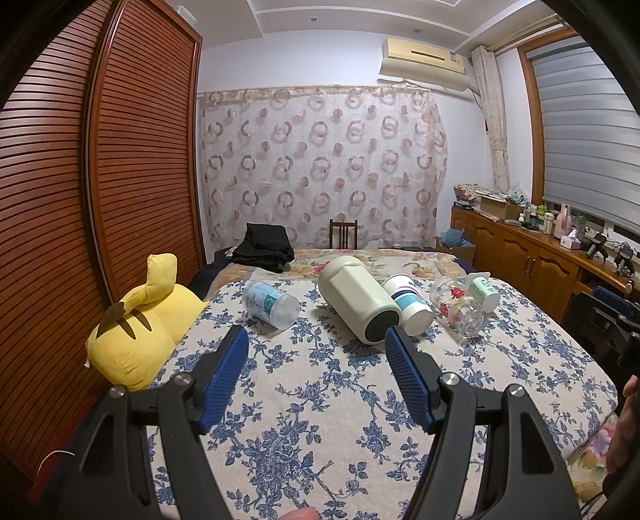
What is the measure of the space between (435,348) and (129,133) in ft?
3.490

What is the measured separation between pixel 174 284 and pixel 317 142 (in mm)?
1765

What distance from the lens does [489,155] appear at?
178.5cm

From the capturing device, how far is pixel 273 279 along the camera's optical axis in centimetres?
116.0

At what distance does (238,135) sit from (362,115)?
109.8 cm

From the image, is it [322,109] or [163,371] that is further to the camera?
[322,109]

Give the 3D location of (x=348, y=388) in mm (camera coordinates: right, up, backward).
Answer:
(34, -138, -251)

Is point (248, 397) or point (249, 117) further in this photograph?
point (249, 117)

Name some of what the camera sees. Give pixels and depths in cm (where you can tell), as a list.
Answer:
- black bag (264, 246): 129.4 cm
- brown slatted wardrobe (100, 200)
- yellow plush toy (140, 332): 46.7 cm

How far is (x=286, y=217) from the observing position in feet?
7.046

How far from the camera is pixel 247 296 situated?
0.372m

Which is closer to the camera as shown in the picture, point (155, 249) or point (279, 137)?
point (155, 249)

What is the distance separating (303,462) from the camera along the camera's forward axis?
0.165 meters

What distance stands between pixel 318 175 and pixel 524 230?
1706 millimetres

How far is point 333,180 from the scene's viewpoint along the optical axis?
204.6cm

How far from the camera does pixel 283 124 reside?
6.104 ft

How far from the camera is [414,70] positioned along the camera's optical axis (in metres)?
1.507

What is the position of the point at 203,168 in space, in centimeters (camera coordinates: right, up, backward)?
(-106.2, 89.9, -196.1)
